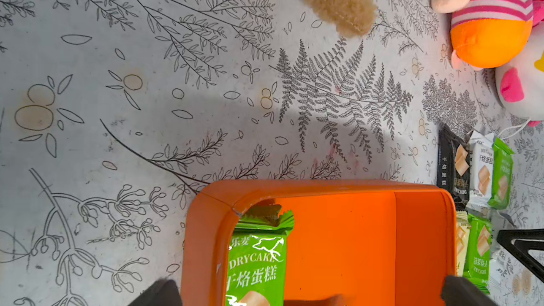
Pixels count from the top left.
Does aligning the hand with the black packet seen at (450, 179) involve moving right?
yes
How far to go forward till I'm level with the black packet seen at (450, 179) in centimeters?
around 18.4 cm
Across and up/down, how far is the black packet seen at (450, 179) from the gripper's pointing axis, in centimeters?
right: 15.4 cm, down: 9.2 cm
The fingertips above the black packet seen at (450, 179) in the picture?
no
